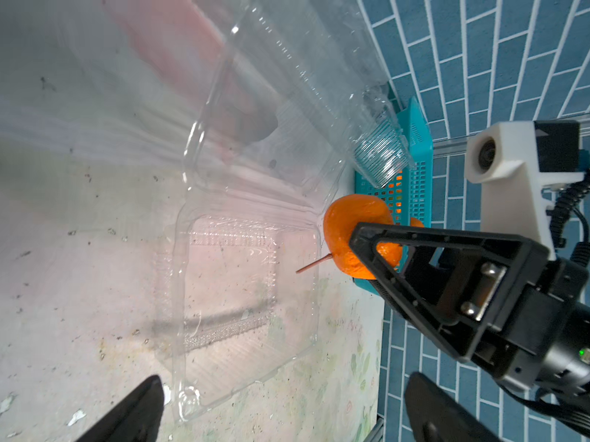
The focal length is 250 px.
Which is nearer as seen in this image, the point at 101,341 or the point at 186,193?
the point at 101,341

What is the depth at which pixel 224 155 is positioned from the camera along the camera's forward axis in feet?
0.784

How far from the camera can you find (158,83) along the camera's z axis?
18.9cm

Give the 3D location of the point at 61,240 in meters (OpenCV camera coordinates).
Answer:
(-0.139, 0.011, 0.141)

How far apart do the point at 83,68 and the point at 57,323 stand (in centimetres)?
14.6

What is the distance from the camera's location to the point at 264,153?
0.287 meters

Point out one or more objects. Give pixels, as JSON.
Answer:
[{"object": "clear thin plastic clamshell container", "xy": [237, 291]}]

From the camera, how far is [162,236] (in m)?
0.189

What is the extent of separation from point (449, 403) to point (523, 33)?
569 mm

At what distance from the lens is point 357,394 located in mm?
531

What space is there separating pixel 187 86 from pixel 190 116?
2.2cm

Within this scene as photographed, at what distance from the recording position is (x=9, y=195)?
12.5cm

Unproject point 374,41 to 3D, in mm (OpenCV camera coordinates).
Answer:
(138, -291, 453)

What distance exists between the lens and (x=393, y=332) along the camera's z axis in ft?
2.333

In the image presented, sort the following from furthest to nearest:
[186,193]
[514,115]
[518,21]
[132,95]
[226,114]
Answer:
[514,115] > [518,21] > [226,114] > [186,193] > [132,95]

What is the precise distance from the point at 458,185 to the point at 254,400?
727 mm

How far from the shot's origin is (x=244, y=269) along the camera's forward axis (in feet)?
0.847
